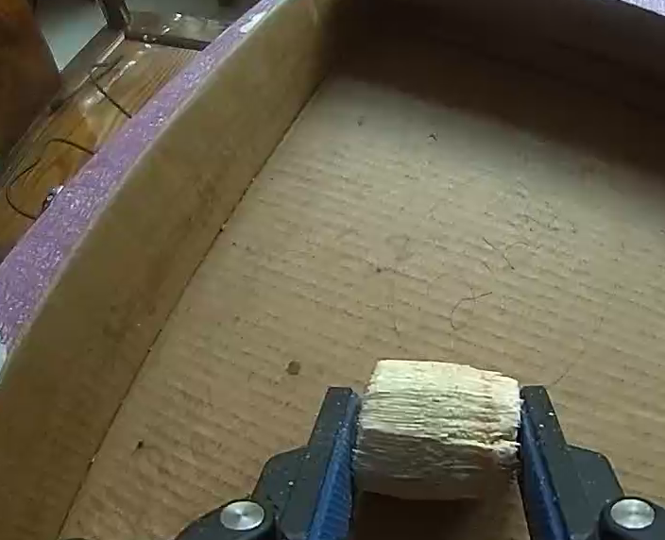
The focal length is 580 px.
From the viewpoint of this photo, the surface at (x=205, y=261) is 15.8 cm away.
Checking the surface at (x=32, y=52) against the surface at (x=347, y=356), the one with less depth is the surface at (x=347, y=356).
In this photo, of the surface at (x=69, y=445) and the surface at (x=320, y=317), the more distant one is the surface at (x=320, y=317).
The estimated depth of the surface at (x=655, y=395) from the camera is 13.0 cm.
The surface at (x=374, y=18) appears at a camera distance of 19.4 cm.
